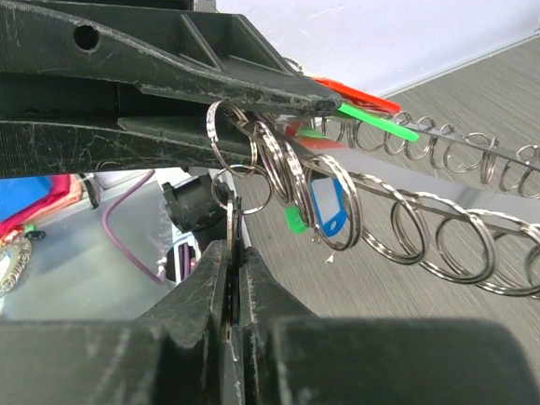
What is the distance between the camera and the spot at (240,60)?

Approximately 15.0 centimetres.

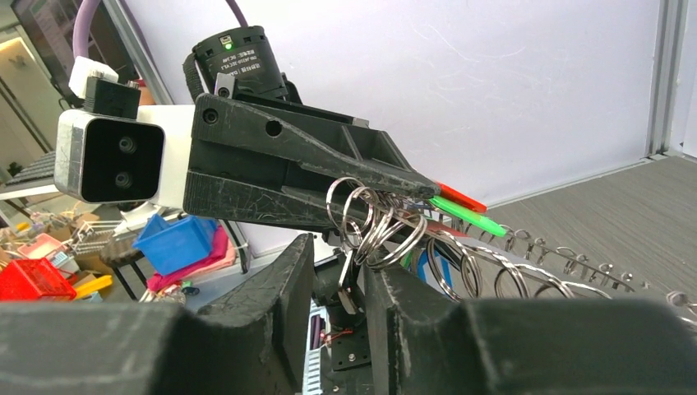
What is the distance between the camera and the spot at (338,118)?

Approximately 20.6 centimetres.

